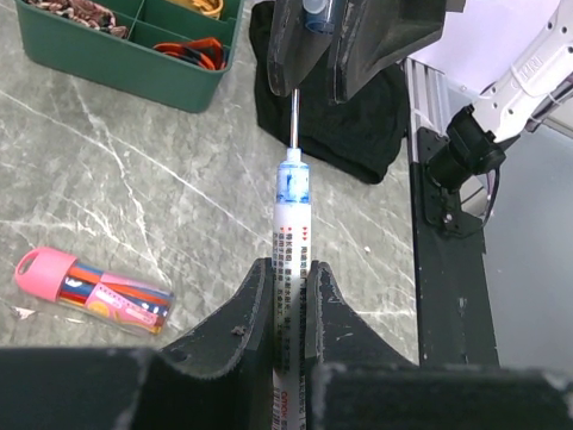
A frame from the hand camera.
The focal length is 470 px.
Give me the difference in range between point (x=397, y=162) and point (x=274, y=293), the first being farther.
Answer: Approximately 0.61m
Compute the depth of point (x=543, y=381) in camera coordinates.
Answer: Approximately 0.03m
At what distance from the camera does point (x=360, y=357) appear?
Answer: Approximately 0.08m
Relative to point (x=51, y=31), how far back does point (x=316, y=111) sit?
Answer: Approximately 0.13m
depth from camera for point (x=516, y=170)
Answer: Approximately 0.84m
